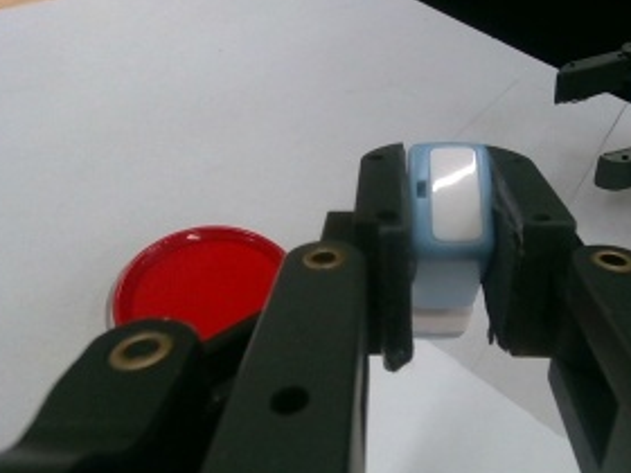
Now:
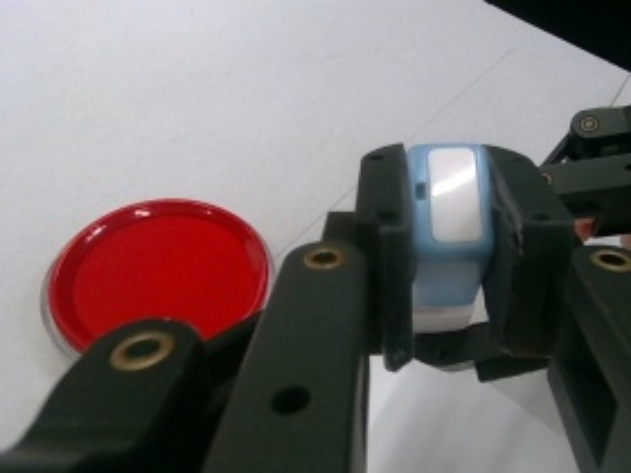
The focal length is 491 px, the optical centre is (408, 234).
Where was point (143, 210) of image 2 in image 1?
[194, 235]
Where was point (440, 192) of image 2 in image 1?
moved
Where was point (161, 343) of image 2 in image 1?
on the gripper
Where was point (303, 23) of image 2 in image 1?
[323, 60]
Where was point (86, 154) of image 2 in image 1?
[136, 184]
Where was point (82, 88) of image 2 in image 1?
[129, 125]
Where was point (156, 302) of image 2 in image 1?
[207, 318]
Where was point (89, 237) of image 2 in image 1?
[146, 259]
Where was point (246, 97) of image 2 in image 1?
[275, 131]
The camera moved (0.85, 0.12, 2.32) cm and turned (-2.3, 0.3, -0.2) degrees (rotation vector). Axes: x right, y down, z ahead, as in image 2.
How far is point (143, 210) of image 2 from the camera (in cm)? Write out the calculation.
In image 1: (194, 235)
Lens distortion: small
Without the rotation = (194, 235) rotated by (2.3, -0.3, 0.2) degrees = (191, 215)
Parallax in x = 191 − 143 = 48 px
Pixels from centre = 191 − 408 = -217 px
Depth = (focal length × move right − pixels from centre × move ahead) / parallax = (491 × 0.85 − (-217) × 2.32) / 48 = (417.35 − (-503.44)) / 48 = 920.79 / 48 = 19.2 cm
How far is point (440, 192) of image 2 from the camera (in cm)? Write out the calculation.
In image 1: it moved, so can't triangulate
Depth ≈ 9.9 cm
